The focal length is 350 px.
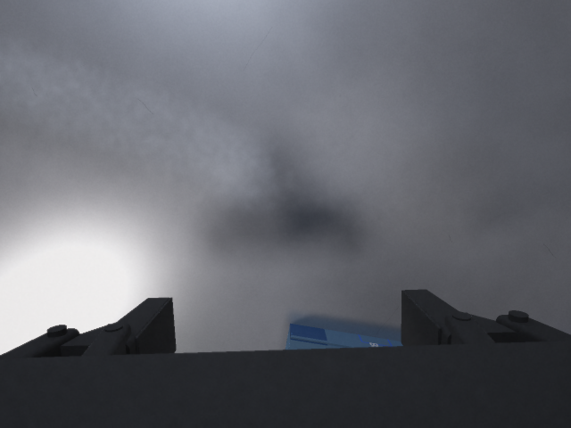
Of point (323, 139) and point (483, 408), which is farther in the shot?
point (323, 139)

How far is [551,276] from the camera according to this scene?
0.612 feet

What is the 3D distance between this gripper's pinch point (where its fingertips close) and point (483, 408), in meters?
0.088

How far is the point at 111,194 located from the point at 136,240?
26 millimetres

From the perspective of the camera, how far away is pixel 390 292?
186mm

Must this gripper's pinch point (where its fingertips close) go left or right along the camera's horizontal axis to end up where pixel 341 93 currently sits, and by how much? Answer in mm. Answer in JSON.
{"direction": "right", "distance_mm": 26}

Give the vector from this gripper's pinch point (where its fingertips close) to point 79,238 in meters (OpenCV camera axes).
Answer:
(-0.106, -0.025, 0.056)

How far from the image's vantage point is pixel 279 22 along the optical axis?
0.546 ft

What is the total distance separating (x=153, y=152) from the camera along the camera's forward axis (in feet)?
0.571

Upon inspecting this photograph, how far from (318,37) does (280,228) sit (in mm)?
94

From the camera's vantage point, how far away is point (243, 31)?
167 millimetres

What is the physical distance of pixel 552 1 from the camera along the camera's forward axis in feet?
0.548

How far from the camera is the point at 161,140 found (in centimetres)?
17.3

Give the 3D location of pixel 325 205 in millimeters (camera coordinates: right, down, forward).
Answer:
(20, -4, 179)

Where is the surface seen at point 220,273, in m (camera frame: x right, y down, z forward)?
(-0.034, 0.031, 0.183)

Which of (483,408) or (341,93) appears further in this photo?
(341,93)

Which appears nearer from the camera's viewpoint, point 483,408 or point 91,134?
point 483,408

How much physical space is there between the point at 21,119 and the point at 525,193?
25.4cm

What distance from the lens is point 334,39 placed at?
16.8 cm

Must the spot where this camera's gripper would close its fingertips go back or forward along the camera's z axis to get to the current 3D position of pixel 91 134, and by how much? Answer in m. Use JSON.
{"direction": "forward", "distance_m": 0.048}

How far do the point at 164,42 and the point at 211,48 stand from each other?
22 millimetres

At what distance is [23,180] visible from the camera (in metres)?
0.175

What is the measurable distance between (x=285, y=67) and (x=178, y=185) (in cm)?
7.9

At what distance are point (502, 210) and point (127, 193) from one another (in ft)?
0.630

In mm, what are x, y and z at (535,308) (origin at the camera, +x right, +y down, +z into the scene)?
(135, 51, 189)
